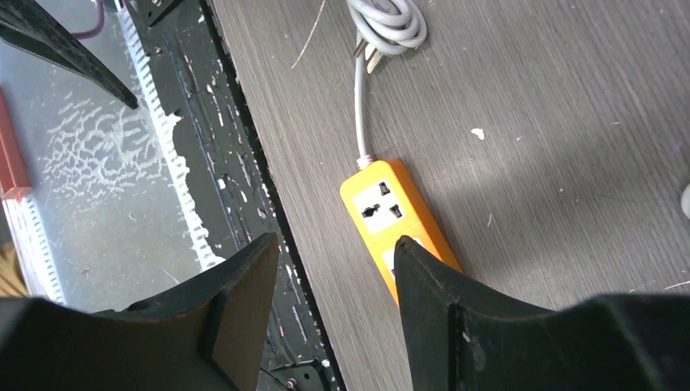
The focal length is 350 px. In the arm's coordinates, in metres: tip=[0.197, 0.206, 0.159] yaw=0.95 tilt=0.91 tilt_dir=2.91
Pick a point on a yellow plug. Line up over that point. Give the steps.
Yellow plug: at (379, 193)
Going straight down, the gripper lands at: (408, 215)
Gap right in the picture ≈ -0.023 m
Gap up in the picture ≈ 0.017 m
Picture right, in the arm's axes = (cos(yaw), sin(yaw)) = (cos(0.95), sin(0.95)) = (0.582, 0.813)
Picture up, in the arm's axes = (-sin(yaw), cos(yaw)) = (-0.813, 0.582)
Move = gap right × picture right + gap up × picture up = -0.023 × (0.582, 0.813) + 0.017 × (-0.813, 0.582) = (-0.027, -0.009) m
Target = tip + move = (0.197, 0.206) + (-0.027, -0.009) = (0.170, 0.197) m
Distance to move = √((-0.027)² + (-0.009)²) = 0.028 m
Already lined up (within 0.02 m)? 0.028 ≥ 0.02, so no
